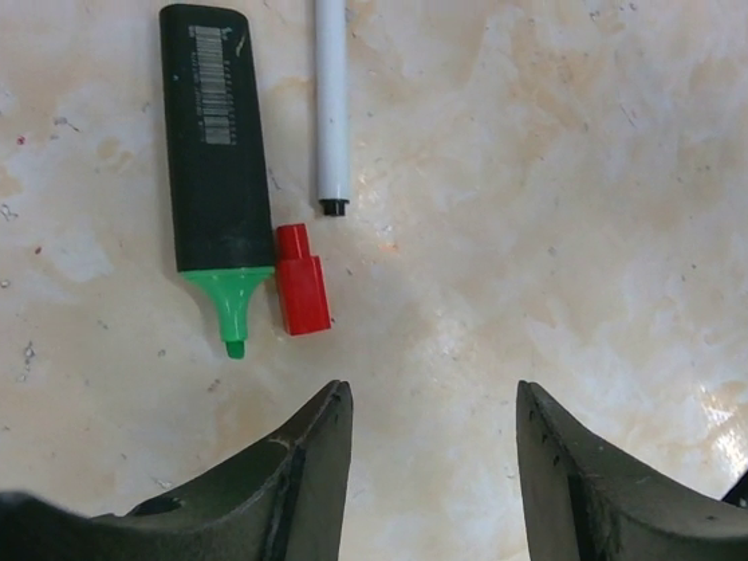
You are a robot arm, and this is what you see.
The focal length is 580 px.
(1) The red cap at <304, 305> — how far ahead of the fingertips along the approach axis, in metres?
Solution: 0.037
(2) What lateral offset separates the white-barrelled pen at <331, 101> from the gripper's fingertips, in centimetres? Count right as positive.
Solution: -3.2
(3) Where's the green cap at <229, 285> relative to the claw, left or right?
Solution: left
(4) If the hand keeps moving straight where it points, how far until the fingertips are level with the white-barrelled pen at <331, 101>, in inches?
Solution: 3.4
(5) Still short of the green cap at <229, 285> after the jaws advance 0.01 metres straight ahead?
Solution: Yes.
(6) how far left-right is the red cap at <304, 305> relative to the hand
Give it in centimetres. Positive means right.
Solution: -4.0
